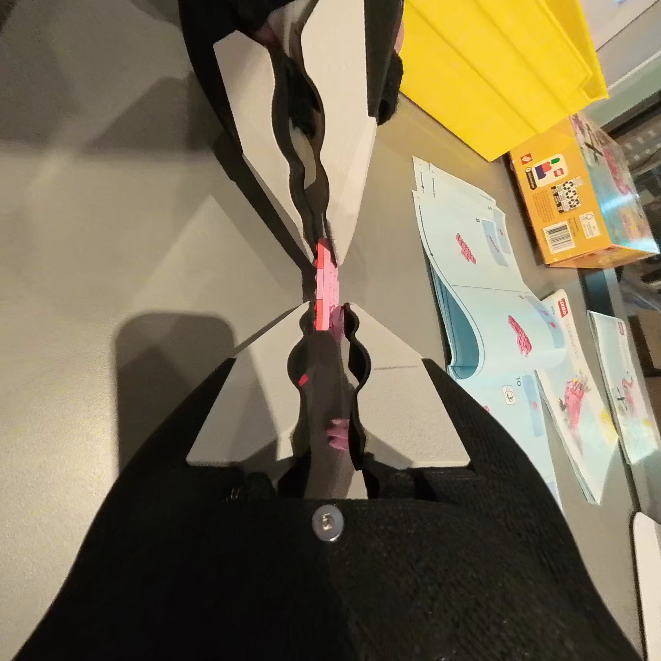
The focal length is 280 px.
The distance between the lens and the grey tabletop seen at (107, 250) is 12.0 cm.
In this image, the depth of point (60, 209) is roughly 11.5 cm.
Taking depth into account, the flat pink-and-red brick assembly seen at (326, 279) and point (402, 188) are 14.9 cm apart.
Between point (402, 188) and point (160, 292), the one more in the foreground is point (160, 292).
The flat pink-and-red brick assembly seen at (326, 279) and point (483, 481) differ in depth, and the closer of them is point (483, 481).
As the crow flies, the grey tabletop seen at (107, 250) to point (605, 454) is 48.1 cm.
Point (635, 102) is farther from the camera than point (605, 454) by 200.1 cm.
